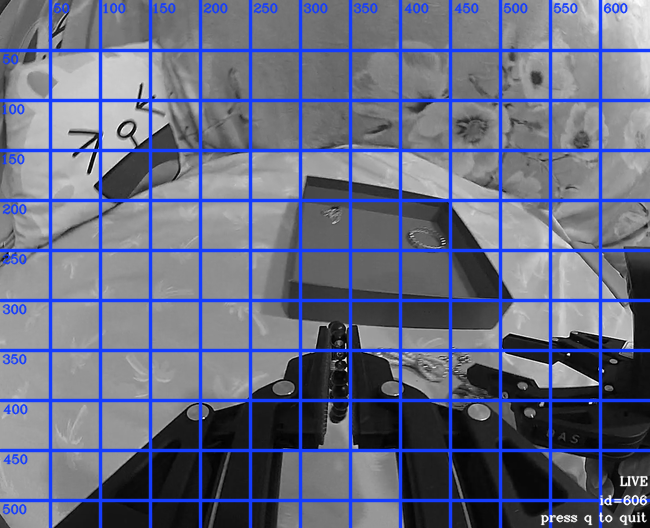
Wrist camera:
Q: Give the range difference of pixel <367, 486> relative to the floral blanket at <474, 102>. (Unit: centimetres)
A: -27.1 cm
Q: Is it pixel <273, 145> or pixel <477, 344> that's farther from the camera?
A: Pixel <273, 145>
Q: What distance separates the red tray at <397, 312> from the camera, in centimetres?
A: 25.7 cm
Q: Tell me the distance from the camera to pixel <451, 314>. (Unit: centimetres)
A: 26.2 cm
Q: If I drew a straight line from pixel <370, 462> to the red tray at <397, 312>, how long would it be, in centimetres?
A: 14.0 cm
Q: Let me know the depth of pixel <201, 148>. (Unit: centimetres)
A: 53.3 cm
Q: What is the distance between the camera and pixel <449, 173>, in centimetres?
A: 52.0 cm
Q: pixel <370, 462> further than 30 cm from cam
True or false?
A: False
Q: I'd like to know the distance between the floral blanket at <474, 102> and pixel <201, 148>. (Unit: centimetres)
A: 57.2 cm
